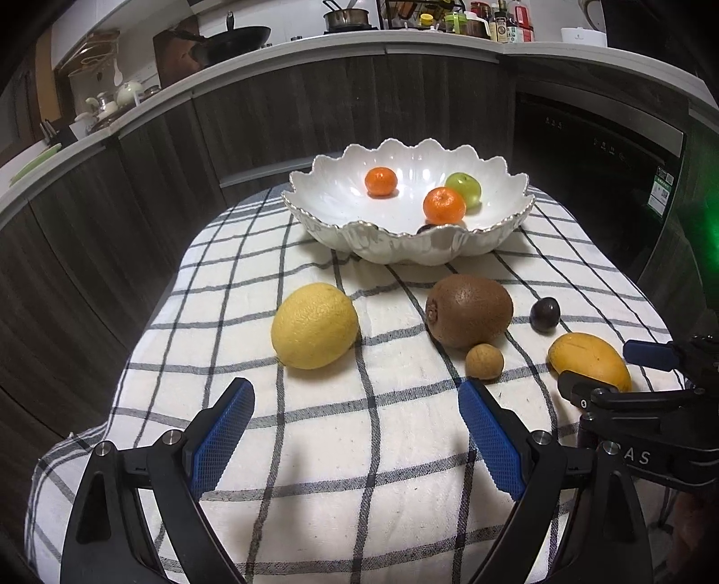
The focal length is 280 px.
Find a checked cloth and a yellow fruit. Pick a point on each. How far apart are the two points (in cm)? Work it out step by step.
Checked cloth: at (355, 475), depth ≈ 14.0 cm
Yellow fruit: at (315, 325), depth ≈ 16.8 cm
Offset across the image ≈ 9.1 cm
Depth offset = 16.8 - 14.0 = 2.8 cm
Total distance = √(offset across the image² + depth offset²) = √(9.1² + 2.8²) = 9.5 cm
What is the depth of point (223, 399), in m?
0.089
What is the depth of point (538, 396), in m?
0.156
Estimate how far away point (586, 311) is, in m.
0.198
